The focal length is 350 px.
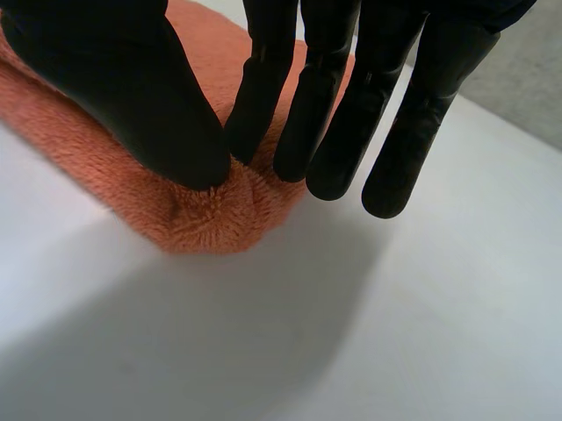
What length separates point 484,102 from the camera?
0.57 m

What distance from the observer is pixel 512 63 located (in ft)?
1.74

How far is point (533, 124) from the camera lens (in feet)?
1.78

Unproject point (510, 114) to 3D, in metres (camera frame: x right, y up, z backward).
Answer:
(0.376, 0.151, -0.554)

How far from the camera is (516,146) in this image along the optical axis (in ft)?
1.42

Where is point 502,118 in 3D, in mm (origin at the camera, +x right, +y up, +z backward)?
(367, 145, -560)

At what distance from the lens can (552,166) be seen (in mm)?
423

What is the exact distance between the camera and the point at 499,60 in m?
0.54

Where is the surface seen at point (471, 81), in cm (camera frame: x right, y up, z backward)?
(31.9, 20.9, -56.7)

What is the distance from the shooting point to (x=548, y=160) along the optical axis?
1.456 feet

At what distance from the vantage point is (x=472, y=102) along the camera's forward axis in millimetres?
575

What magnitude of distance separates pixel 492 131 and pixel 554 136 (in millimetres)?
166

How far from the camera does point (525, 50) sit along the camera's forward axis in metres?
0.52
